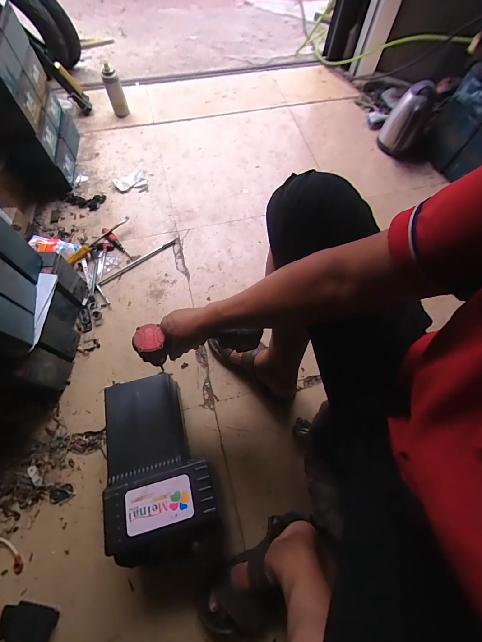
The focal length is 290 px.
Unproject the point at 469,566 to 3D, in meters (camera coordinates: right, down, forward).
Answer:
(0.172, 0.185, 0.216)

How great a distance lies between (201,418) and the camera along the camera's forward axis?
0.76 meters

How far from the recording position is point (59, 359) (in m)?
0.74

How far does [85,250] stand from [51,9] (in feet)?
3.54

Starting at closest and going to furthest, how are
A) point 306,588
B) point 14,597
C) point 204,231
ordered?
point 306,588 → point 14,597 → point 204,231

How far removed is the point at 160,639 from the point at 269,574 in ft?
0.93

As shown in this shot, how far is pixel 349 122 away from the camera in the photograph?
4.199 ft

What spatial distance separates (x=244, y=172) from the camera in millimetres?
1125

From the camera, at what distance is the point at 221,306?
1.502 feet

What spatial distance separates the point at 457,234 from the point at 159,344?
1.510 ft

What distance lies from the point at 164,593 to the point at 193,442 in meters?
0.30

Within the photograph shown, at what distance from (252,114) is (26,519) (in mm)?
1614

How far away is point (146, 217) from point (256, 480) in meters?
0.91

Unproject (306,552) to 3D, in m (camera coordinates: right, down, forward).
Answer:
(0.124, 0.438, 0.543)

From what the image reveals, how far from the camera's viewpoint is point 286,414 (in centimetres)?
76.7

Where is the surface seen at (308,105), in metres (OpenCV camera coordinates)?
(0.309, -0.990, 1.313)

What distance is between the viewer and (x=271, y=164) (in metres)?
1.15

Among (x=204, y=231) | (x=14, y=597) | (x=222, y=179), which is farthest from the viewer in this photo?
(x=222, y=179)

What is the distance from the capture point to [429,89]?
1005 mm

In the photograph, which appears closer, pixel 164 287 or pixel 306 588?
pixel 306 588

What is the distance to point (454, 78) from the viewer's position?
45.15 inches

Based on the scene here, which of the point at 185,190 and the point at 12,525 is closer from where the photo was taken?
the point at 12,525

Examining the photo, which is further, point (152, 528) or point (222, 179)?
point (222, 179)
